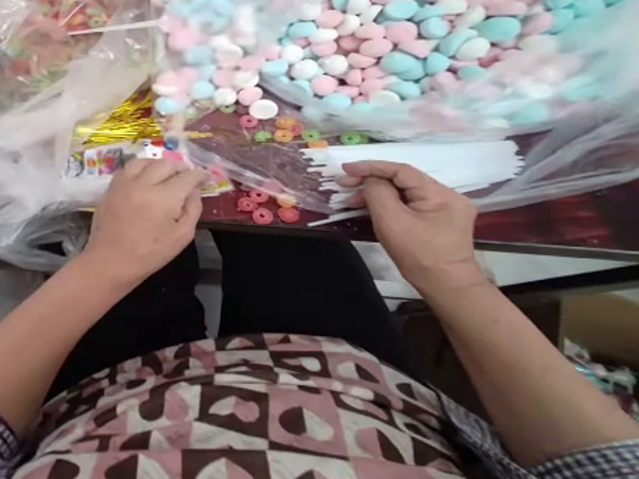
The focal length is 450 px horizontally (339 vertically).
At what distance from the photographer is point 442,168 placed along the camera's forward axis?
0.469 meters

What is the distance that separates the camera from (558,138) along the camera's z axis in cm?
46.8

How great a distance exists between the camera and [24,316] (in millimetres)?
280

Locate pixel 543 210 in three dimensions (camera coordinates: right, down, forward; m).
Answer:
(0.176, -0.043, 0.493)

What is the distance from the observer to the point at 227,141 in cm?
41.9

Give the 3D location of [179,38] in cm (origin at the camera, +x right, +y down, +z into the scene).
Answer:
(-12.0, -25.3, 39.2)

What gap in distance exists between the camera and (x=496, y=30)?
1.364 feet

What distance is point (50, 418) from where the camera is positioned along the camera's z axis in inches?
12.84

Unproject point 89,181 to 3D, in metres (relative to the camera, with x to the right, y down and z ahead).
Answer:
(-0.186, -0.054, 0.355)

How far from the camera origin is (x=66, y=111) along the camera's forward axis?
293mm

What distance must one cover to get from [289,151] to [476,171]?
15.9cm

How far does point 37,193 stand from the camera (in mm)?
309

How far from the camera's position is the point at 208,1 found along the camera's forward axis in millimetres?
373
